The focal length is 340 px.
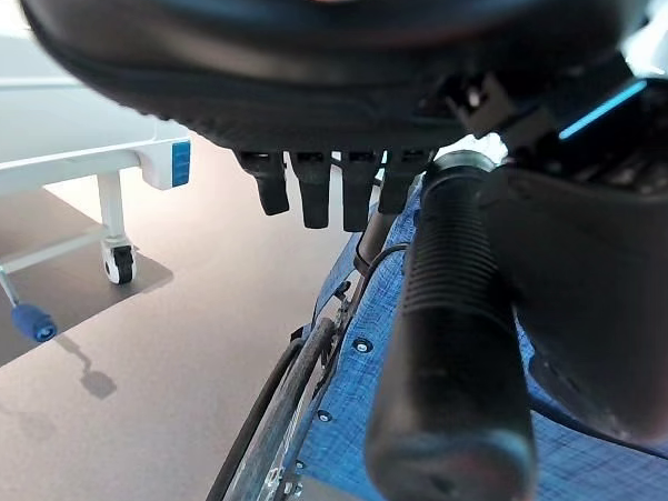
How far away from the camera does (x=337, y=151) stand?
0.08 m

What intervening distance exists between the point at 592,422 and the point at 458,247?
40 millimetres

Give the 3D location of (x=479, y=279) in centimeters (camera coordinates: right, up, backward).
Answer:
(2.8, -0.6, -6.3)

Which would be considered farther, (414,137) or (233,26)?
(414,137)

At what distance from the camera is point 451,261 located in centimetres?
6.8

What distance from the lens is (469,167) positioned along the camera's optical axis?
118 millimetres

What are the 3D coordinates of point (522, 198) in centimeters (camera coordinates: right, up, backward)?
(3.0, 0.8, -5.3)

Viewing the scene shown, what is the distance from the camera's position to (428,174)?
0.13 m

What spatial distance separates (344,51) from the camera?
0.05m

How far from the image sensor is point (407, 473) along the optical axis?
4.6 centimetres

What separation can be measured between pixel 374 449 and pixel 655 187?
4.9cm

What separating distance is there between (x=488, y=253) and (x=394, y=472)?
0.04m

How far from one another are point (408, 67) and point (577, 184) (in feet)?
0.10

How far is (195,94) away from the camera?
0.06 meters

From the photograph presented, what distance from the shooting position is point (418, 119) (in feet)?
0.22

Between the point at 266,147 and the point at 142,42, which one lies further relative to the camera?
the point at 266,147

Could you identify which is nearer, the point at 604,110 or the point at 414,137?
the point at 604,110

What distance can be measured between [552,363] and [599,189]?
3.5cm

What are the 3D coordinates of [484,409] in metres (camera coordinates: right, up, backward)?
(0.020, -0.021, -0.043)

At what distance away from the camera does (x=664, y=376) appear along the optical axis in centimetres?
4.5
